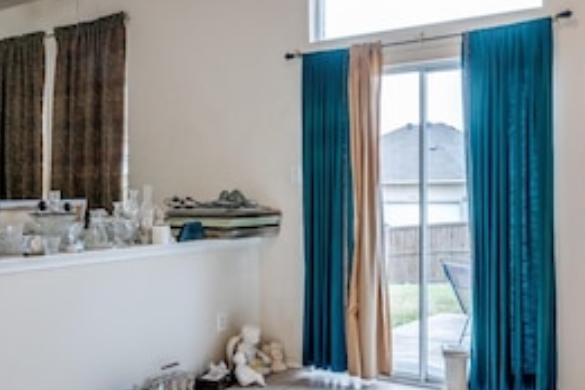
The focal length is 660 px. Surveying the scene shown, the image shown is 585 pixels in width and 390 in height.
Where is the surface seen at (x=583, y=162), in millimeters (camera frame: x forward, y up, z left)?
(3525, 166, -1499)

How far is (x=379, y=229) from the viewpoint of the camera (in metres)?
4.09

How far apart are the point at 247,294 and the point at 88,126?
208cm

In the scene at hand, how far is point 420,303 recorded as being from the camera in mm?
4205

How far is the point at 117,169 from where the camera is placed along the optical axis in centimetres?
532

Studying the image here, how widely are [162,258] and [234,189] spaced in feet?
3.40

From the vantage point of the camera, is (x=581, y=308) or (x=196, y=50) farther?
(x=196, y=50)

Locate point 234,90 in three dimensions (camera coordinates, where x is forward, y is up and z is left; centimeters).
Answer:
(473, 74, 43)

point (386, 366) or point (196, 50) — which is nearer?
point (386, 366)

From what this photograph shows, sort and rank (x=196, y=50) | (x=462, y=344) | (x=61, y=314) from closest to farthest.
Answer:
(x=61, y=314) < (x=462, y=344) < (x=196, y=50)

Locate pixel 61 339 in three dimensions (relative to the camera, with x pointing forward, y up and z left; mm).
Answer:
(3221, -720, 1153)

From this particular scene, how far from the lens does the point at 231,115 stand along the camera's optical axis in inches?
187

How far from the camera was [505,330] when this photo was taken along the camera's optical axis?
3.62 m

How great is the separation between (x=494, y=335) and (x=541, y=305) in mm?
289

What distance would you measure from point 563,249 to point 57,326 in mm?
2631

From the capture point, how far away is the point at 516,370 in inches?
141

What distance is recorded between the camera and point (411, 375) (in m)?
4.18

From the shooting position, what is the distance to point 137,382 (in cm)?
366

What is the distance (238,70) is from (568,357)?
277 cm

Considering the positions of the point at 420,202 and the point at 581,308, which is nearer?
the point at 581,308

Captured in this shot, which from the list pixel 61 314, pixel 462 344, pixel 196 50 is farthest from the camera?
pixel 196 50

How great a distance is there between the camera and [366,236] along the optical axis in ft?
13.4

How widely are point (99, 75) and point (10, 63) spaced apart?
4.07 ft
